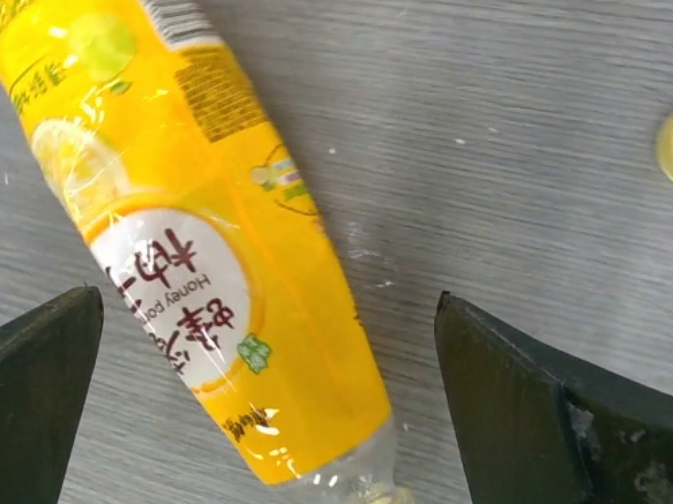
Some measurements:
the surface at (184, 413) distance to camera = 22.0 centimetres
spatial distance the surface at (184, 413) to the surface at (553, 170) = 16.0 centimetres
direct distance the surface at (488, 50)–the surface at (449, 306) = 10.9 centimetres
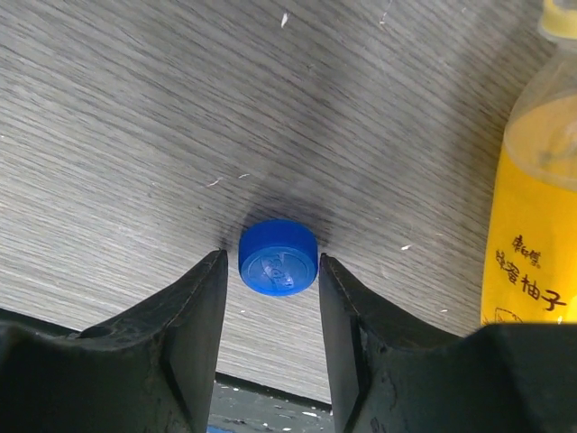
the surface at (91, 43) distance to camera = 10.1 centimetres
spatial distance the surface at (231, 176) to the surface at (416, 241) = 7.5 centimetres
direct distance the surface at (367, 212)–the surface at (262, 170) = 4.1 centimetres
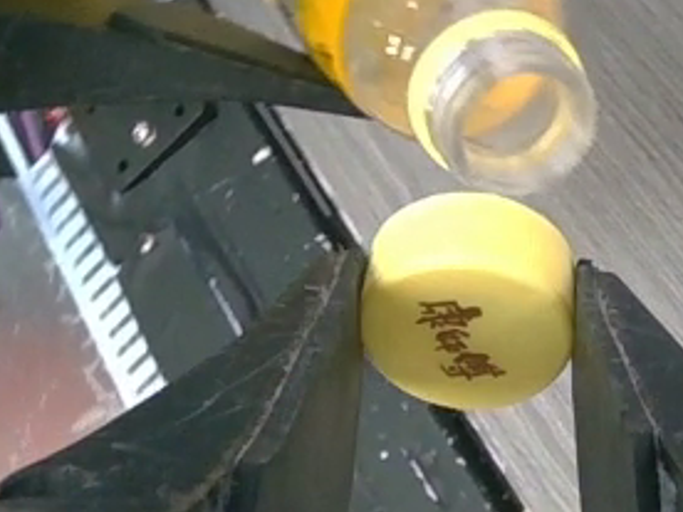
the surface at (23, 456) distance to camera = 54.8 centimetres
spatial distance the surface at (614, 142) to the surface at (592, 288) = 29.8 centimetres
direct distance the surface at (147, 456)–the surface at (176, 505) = 1.6 centimetres
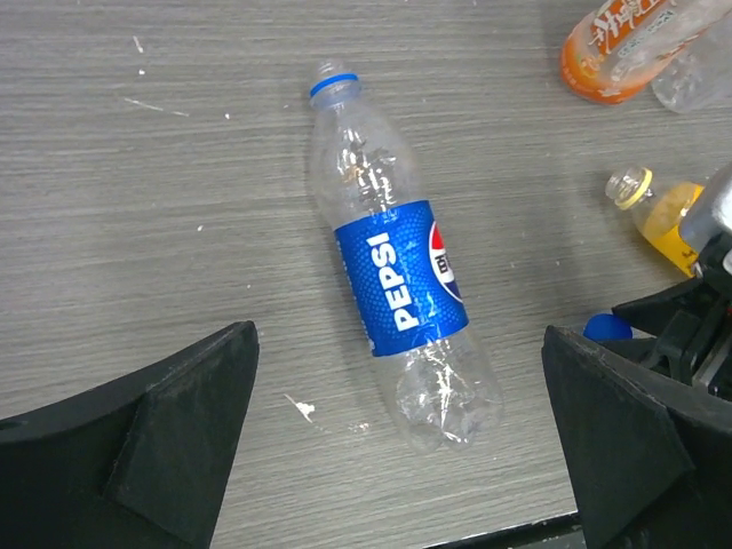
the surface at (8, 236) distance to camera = 29.4 centimetres
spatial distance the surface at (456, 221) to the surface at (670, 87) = 19.7 centimetres
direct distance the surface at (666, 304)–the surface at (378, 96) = 22.2 centimetres
